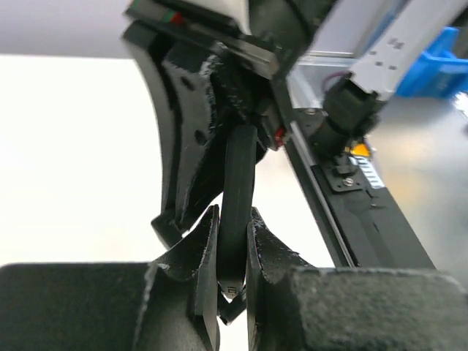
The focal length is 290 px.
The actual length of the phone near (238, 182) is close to 7.6 cm.
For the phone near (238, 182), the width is 1.2 cm.
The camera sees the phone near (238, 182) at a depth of 12.4 cm.
